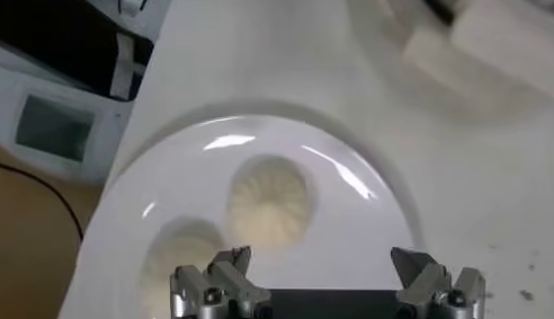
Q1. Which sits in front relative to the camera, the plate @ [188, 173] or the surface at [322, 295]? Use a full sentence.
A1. Looking at the plate @ [188, 173] and the surface at [322, 295], the camera sits closer to the surface at [322, 295].

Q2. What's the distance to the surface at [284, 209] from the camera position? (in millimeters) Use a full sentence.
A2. From where the picture was taken, the surface at [284, 209] is about 367 mm away.

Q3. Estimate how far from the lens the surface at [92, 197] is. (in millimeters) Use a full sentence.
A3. Along the camera's viewing axis, the surface at [92, 197] is 1114 mm out.

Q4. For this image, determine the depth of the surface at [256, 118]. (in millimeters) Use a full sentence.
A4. From the lens, the surface at [256, 118] is about 365 mm away.

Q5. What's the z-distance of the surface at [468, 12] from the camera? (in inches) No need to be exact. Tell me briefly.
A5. The surface at [468, 12] is at a depth of 8 in.

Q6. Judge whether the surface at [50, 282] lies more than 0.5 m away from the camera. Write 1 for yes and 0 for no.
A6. 1

